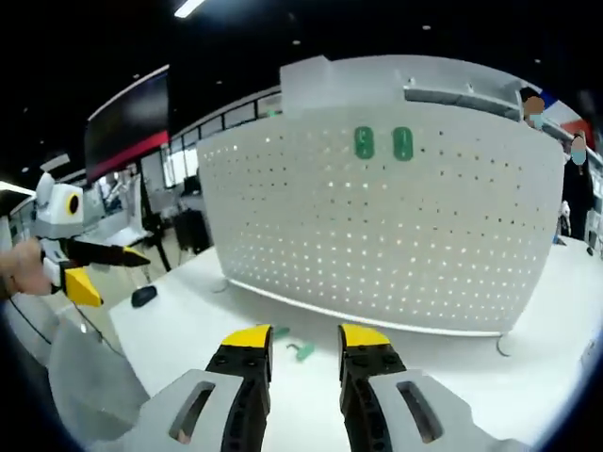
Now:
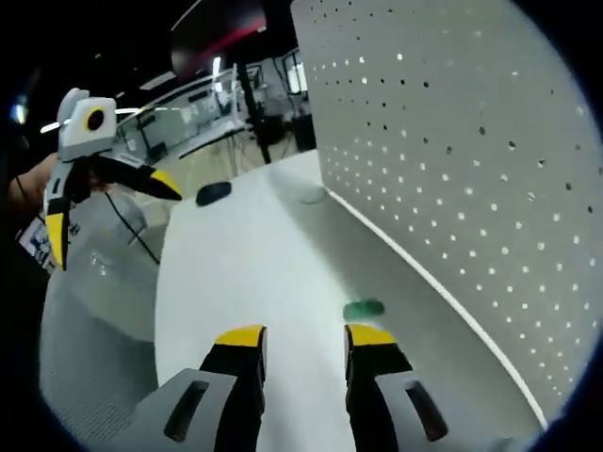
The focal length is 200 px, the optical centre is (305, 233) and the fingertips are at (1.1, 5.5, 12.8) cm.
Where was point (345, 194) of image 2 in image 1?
[246, 279]
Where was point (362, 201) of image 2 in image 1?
[263, 280]
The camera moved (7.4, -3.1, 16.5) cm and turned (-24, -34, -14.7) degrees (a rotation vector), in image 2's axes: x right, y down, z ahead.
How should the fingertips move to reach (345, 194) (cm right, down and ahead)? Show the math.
Same point in image 1: (246, 279)
Lens distortion: too large to triangulate
Depth by eye: about 31.8 cm
Right of the camera: about 6.5 cm
Down from the camera: about -6.3 cm
From the fingertips = (right, down, depth) - fingertips = (6.5, -6.3, 31.8) - (1.1, 5.5, 12.8) = (5.4, -11.8, 19.0) cm
Between the fingers? no
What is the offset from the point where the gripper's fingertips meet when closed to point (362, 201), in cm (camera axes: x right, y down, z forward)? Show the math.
Same point in image 1: (263, 280)
Lens distortion: too large to triangulate
Depth by eye: about 28.0 cm
Right of the camera: about 8.3 cm
Down from the camera: about -4.7 cm
From the fingertips = (right, down, depth) - fingertips = (8.3, -4.7, 28.0) - (1.1, 5.5, 12.8) = (7.2, -10.2, 15.2) cm
Between the fingers? no
